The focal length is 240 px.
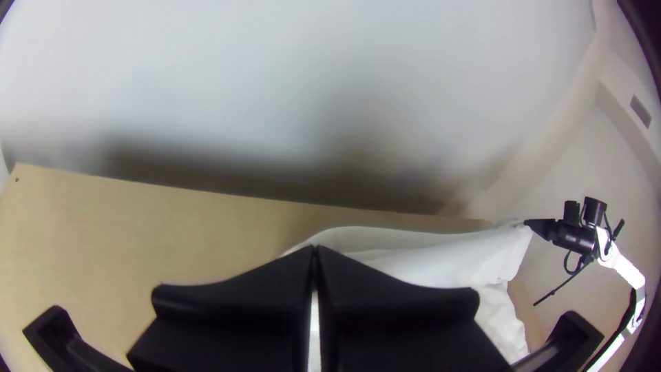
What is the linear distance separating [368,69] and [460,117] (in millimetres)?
329

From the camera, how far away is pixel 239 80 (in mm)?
355

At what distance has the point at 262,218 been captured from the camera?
0.891 ft

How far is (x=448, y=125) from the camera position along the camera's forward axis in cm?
54.9

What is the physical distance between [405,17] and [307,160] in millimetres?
364

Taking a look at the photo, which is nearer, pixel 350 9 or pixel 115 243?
pixel 115 243

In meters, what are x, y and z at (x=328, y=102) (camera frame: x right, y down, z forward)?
(0.029, -0.167, 0.428)

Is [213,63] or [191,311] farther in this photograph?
[213,63]

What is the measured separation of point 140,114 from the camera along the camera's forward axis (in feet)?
1.105

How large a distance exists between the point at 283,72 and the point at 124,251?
34.7 cm

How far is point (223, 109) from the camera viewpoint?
1.268ft

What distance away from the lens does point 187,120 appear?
0.381 metres

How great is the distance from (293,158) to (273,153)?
4.9 cm

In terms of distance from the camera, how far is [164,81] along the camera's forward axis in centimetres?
31.2

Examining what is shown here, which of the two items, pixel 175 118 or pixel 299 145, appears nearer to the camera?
pixel 175 118

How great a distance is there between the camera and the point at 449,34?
0.342m

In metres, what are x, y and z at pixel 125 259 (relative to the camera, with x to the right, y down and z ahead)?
(-0.171, 0.063, 0.159)

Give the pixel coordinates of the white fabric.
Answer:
[441,257]
